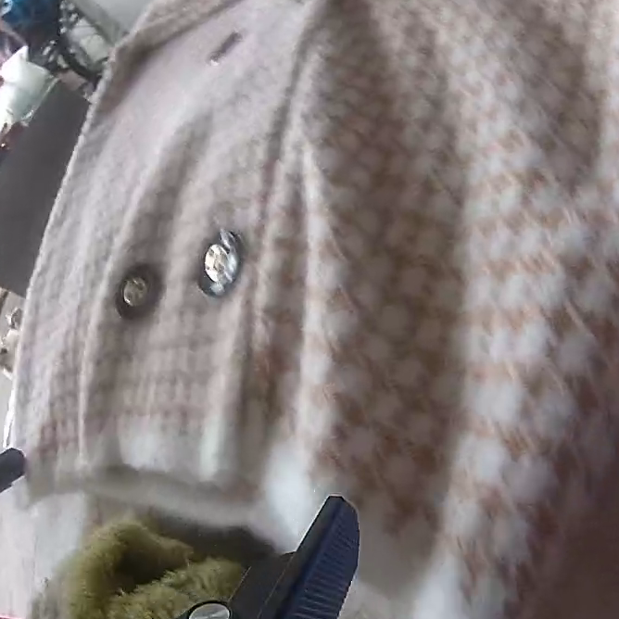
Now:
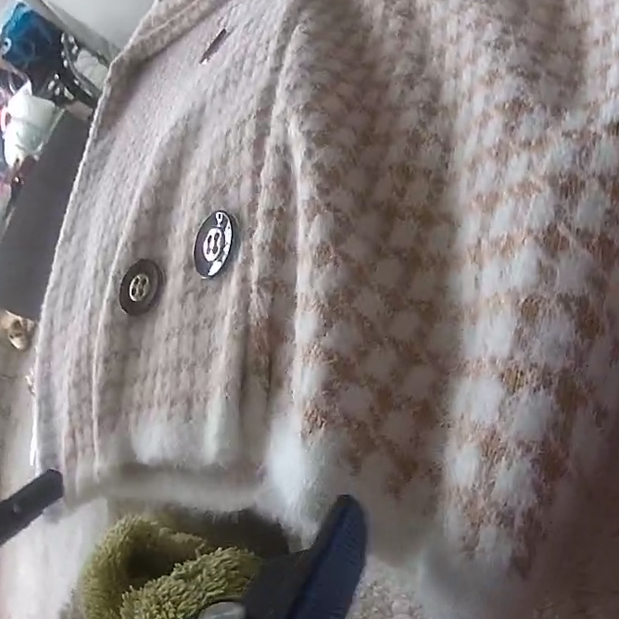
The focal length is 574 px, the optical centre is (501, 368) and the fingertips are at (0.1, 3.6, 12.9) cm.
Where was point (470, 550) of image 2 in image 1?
[468, 595]
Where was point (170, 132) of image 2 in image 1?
[174, 135]
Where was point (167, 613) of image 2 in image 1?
out of view
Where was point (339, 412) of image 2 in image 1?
[347, 455]
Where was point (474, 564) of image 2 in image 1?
[471, 608]
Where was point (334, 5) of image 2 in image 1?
[352, 26]
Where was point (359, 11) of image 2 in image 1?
[376, 38]
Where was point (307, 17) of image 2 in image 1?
[325, 38]
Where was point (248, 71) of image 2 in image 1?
[261, 87]
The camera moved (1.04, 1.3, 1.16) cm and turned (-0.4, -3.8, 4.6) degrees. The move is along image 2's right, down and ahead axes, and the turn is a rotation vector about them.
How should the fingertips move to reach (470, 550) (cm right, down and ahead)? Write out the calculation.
Same point in image 1: (468, 595)
Lens distortion: significant, but it mostly cancels in the depth
With the camera's turn undone = (468, 595) rotated by (0.4, 3.8, -4.6) degrees = (524, 591)
Shift in x = 524 - 470 = 54 px
Pixels from centre = 524 - 501 = 23 px
Depth = (focal length * move right - pixels from centre * move ahead) / shift = (574 * 1.04 - 23 * 1.16) / 54 = (596.96 - 26.68) / 54 = 570.28 / 54 = 10.6 cm
Right of the camera = (x - centre x) * depth / focal length = (470 - 501) * 10.6 / 574 = -0.6 cm
Down from the camera = (y - centre y) * depth / focal length = (550 - 368) * 10.6 / 574 = 3.4 cm
From the fingertips = (right, down, depth) - fingertips = (-0.6, 3.4, 10.6) - (0.1, 3.6, 12.9) = (-0.7, -0.2, -2.3) cm
Between the fingers? yes
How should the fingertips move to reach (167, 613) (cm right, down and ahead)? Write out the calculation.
Same point in image 1: out of view, so can't triangulate
Depth ≈ 14.2 cm
Right of the camera ≈ -10.3 cm
Down from the camera ≈ 7.5 cm
From the fingertips = (right, down, depth) - fingertips = (-10.3, 7.5, 14.2) - (0.1, 3.6, 12.9) = (-10.4, 3.9, 1.3) cm
Between the fingers? no
